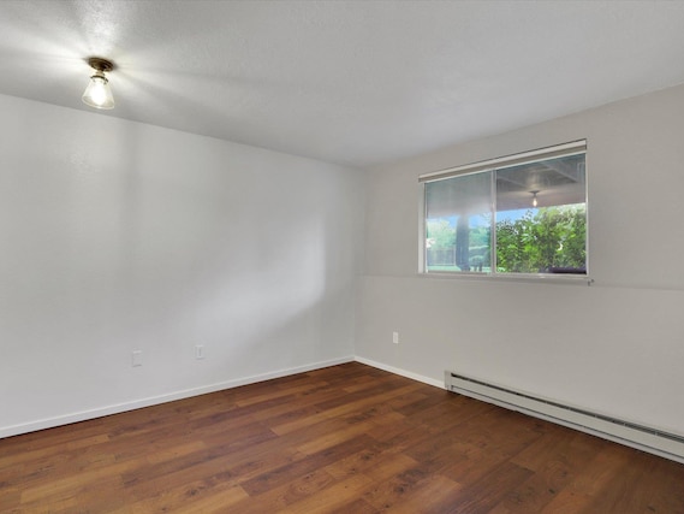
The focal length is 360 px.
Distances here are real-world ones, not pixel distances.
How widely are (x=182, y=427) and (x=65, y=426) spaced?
2.84 feet

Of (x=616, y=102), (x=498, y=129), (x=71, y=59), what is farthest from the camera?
(x=498, y=129)

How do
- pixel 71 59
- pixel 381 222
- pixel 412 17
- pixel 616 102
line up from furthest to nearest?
pixel 381 222 → pixel 616 102 → pixel 71 59 → pixel 412 17

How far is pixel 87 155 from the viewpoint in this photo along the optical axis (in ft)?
8.97

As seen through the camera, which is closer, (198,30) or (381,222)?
(198,30)

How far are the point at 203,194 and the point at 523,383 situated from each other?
10.7ft

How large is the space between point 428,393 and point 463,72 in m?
2.71

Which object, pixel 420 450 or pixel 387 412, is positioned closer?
pixel 420 450

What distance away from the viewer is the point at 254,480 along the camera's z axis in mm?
2022

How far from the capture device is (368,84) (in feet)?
7.79

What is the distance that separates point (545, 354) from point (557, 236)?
3.12 feet

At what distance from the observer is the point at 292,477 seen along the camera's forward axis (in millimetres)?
2071

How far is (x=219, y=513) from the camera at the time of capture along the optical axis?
5.72 feet

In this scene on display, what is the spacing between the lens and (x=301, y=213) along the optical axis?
4.05m

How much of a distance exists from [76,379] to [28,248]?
40.8 inches

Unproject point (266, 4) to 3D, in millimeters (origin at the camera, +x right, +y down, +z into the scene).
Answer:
(-346, -1145, 1626)

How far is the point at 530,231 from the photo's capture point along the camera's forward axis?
10.4 ft

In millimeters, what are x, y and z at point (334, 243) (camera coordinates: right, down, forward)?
(-94, -159, 4375)

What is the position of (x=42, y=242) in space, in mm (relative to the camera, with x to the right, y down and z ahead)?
(-2202, -106, 2557)

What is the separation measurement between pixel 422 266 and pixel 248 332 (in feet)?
6.49

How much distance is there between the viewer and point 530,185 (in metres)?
3.19

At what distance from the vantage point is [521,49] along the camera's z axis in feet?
6.56

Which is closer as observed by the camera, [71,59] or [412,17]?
[412,17]
